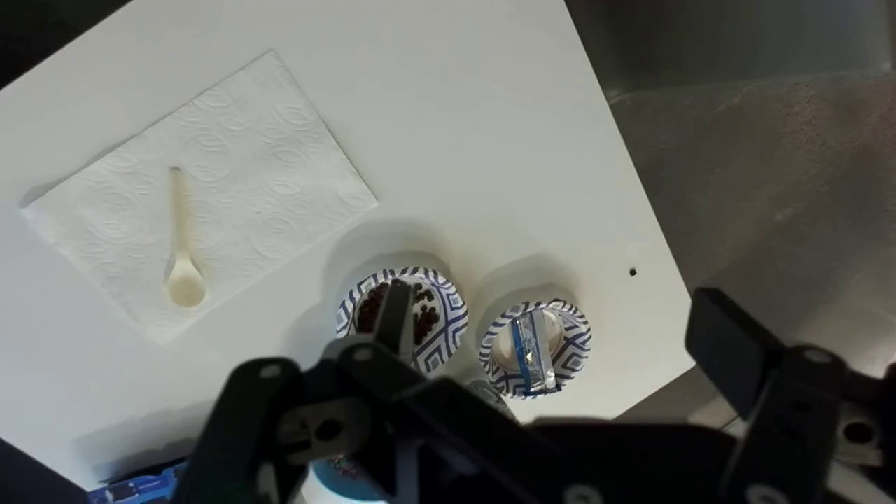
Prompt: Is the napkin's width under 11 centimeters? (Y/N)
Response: N.

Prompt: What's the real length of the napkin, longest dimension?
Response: ~28.2 centimeters.

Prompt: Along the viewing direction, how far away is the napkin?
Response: ~52.4 centimeters.

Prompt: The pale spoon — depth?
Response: ~53.8 centimeters.

